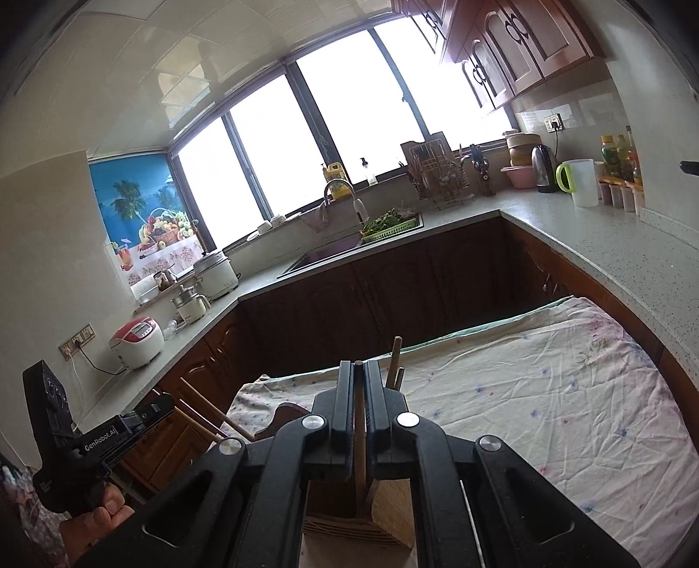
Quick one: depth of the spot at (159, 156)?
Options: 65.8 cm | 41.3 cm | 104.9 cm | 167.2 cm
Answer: 167.2 cm
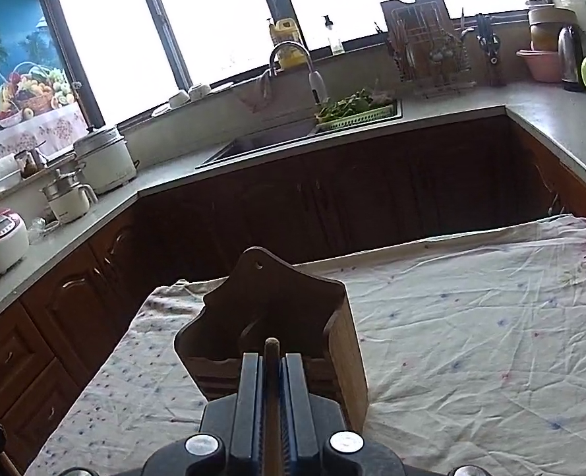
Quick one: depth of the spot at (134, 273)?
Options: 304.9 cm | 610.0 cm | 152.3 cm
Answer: 152.3 cm
